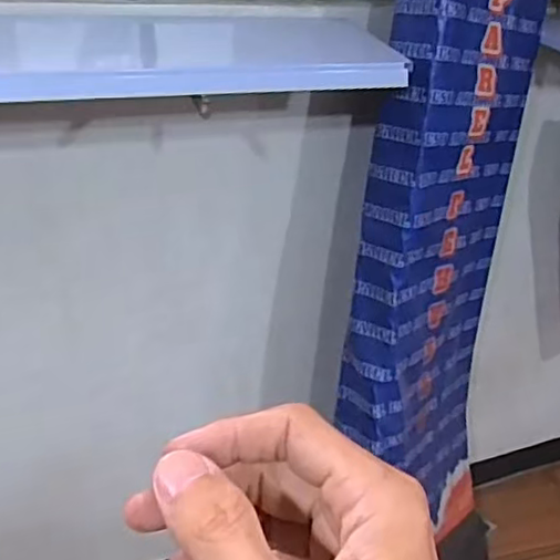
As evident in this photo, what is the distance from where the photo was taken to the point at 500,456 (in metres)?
1.898

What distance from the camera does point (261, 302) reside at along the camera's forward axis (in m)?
1.545

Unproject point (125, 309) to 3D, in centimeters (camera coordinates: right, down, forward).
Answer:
(-30.8, 5.5, 149.3)

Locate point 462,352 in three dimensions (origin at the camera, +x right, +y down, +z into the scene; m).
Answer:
(0.413, 0.165, 1.579)

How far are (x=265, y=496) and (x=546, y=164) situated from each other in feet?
5.145

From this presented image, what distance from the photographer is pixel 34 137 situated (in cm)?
128.8

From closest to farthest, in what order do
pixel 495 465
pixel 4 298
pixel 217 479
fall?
pixel 217 479 < pixel 4 298 < pixel 495 465

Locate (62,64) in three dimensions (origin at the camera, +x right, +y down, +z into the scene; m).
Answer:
(-0.388, -0.388, 1.283)

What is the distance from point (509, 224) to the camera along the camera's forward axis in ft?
5.577

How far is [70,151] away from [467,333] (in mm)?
910

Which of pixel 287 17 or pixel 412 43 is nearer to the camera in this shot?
pixel 412 43

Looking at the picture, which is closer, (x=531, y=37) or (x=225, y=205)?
(x=531, y=37)

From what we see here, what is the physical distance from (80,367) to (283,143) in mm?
613

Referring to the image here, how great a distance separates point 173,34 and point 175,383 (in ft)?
2.375

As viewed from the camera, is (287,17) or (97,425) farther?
(97,425)

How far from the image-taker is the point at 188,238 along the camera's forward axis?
145.6cm

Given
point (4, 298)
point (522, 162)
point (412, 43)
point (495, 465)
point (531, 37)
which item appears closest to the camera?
point (412, 43)

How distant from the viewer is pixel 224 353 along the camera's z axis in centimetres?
156.9

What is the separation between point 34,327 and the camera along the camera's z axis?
1.457 metres

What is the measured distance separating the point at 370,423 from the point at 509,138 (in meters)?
0.630

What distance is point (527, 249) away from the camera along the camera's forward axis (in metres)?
1.697

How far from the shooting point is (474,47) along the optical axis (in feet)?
3.891

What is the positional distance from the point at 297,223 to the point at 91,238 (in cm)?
40.7
